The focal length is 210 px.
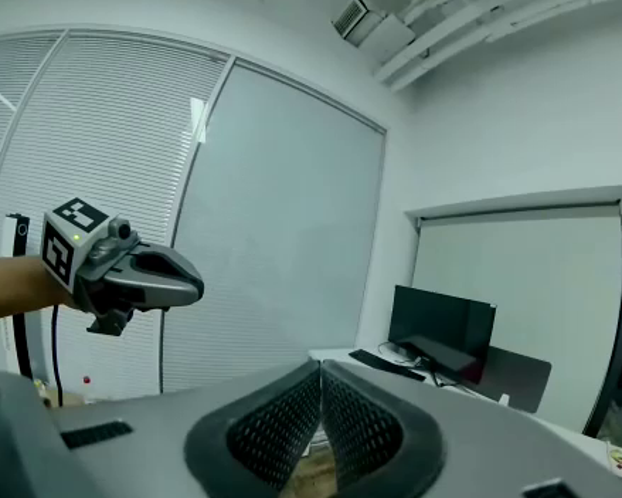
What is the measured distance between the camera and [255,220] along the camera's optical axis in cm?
108.4

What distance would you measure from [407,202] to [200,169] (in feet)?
4.504

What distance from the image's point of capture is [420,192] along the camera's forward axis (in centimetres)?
141.8

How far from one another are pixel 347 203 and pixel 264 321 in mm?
850

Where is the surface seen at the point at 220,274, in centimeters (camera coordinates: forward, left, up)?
(101.2, 44.6, -12.2)

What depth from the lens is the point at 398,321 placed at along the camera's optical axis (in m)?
1.182

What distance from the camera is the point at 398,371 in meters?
0.968

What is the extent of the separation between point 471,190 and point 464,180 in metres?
0.094

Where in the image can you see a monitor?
(439, 327)

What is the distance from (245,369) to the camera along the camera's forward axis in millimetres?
1049

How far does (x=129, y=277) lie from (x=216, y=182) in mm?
946

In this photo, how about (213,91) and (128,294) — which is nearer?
(128,294)

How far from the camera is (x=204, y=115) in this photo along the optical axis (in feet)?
3.163

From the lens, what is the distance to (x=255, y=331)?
107.7cm

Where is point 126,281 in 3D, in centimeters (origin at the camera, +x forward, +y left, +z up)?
(17.3, 17.9, -2.9)

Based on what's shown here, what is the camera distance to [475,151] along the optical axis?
1061 mm

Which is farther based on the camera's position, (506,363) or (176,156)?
(176,156)

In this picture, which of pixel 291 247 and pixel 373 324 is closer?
pixel 291 247
